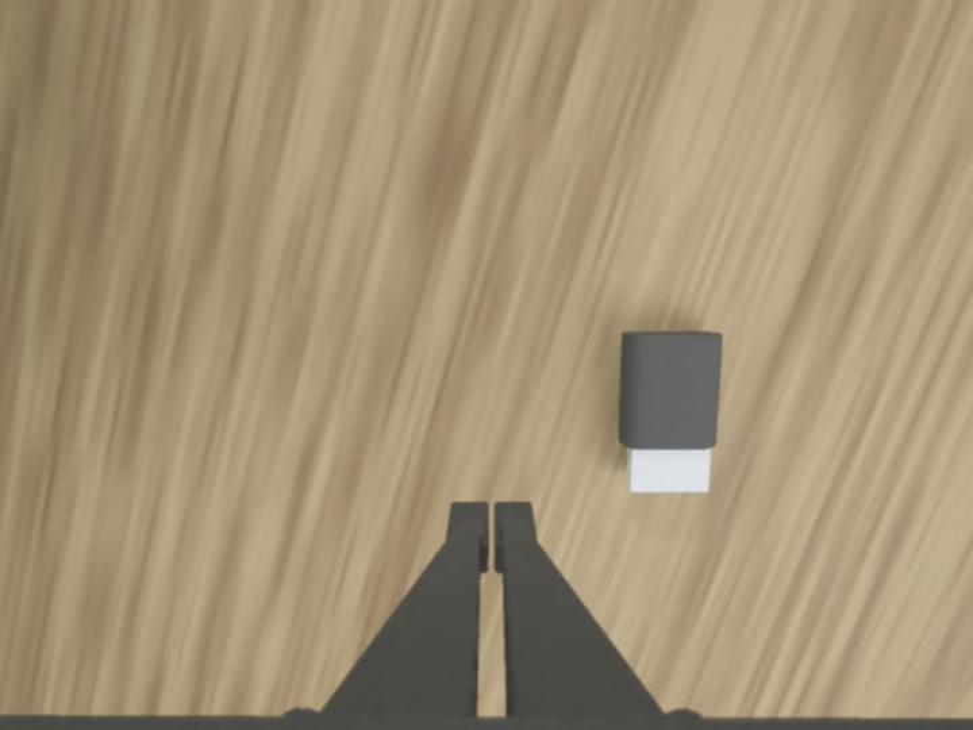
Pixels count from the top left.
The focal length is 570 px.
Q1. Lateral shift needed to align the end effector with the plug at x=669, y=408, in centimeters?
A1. Right 4.7 cm

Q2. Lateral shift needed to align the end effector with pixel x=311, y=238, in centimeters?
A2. Left 4.9 cm

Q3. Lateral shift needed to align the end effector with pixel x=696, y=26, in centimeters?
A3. Right 5.2 cm

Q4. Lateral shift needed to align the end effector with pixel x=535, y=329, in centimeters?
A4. Right 1.2 cm

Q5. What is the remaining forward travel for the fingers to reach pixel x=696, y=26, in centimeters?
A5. Roughly 4.2 cm

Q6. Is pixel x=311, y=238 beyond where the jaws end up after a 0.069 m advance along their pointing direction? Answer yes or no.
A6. No

